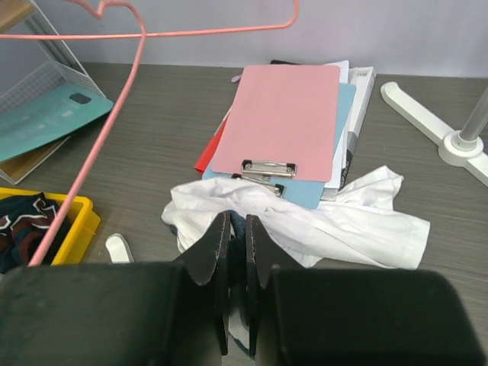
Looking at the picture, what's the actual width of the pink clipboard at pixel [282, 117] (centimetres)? 21.7 centimetres
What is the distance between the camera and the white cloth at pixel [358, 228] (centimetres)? 43.1 centimetres
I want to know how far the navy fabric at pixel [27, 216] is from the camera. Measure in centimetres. 50.3 centimetres
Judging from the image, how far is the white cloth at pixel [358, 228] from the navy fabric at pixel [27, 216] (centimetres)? 53.9 centimetres
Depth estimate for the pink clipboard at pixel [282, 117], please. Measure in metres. 0.601 metres
